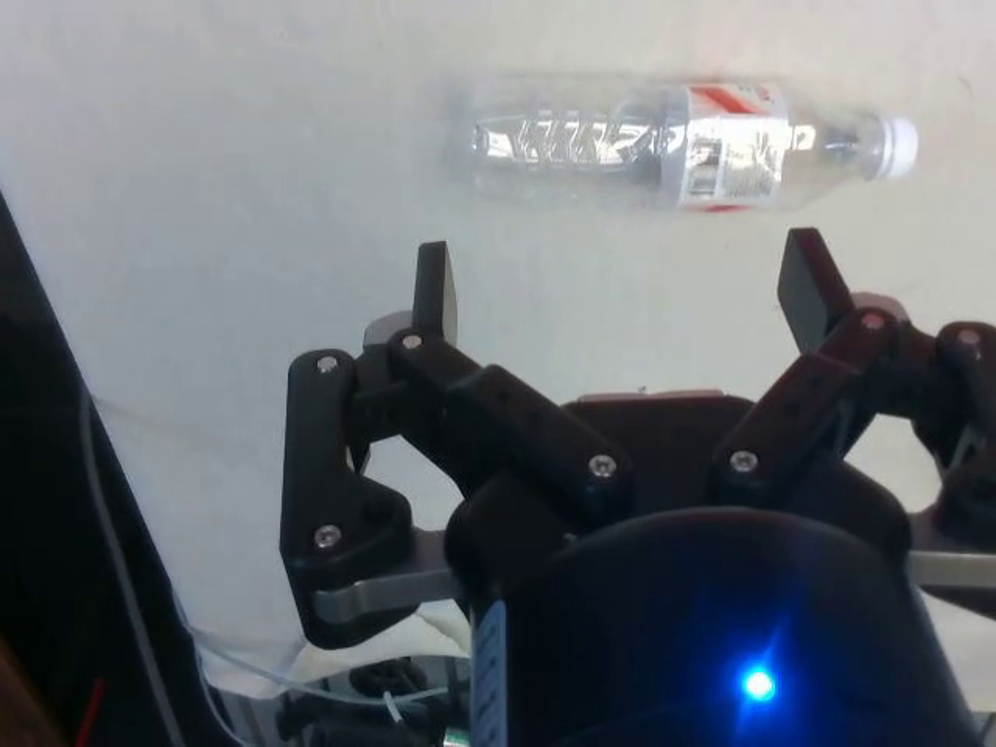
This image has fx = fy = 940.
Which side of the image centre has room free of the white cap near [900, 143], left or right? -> Left.
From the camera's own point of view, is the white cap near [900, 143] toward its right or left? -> Right.
